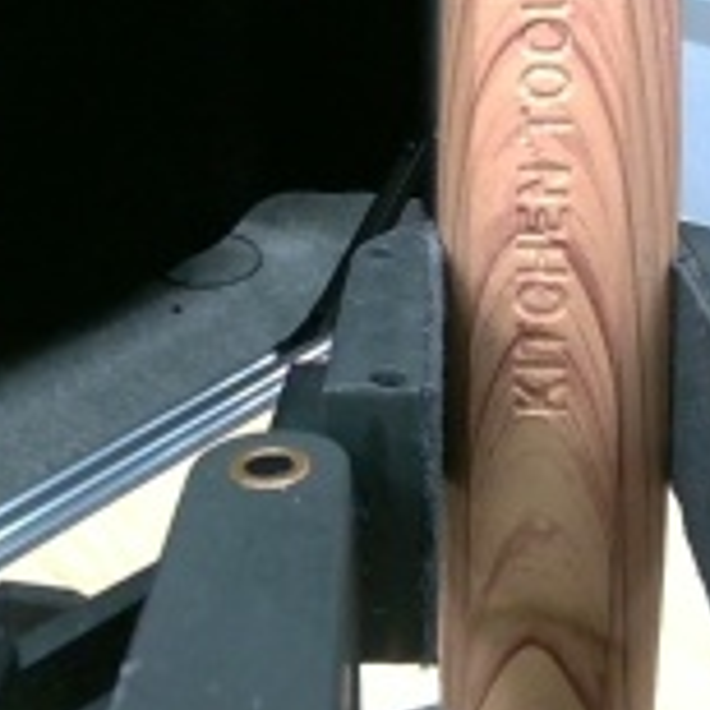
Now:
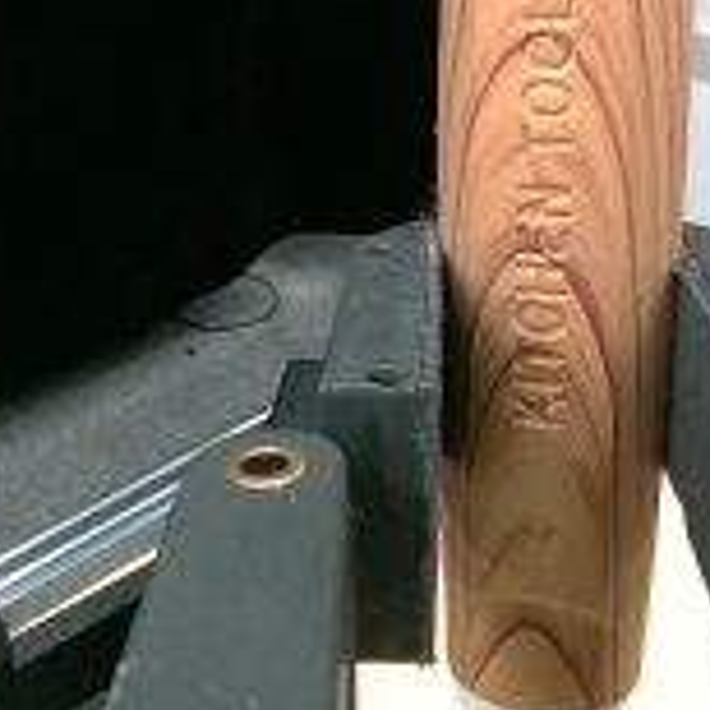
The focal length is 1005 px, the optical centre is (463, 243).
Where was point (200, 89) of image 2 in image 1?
[180, 52]
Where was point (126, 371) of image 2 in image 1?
[114, 330]
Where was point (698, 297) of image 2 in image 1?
on the gripper
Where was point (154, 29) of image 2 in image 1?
out of view
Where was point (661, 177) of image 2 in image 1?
moved
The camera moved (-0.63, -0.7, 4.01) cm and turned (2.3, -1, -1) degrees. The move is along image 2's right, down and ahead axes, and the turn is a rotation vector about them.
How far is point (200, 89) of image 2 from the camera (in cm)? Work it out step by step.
Same point in image 1: (180, 52)
Lens distortion: small
With the camera's turn undone = (180, 52) rotated by (-2.3, 1, 1) degrees = (204, 90)
Parallax in x = 204 − 200 = 4 px, too small to triangulate
Depth by eye ≈ 153.6 cm
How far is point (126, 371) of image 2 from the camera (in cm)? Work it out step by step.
Same point in image 1: (114, 330)
Lens distortion: small
With the camera's turn undone = (114, 330) rotated by (-2.3, 1, 1) degrees = (130, 364)
Parallax in y = 364 − 371 = -7 px, too small to triangulate
Depth by eye ≈ 168.8 cm
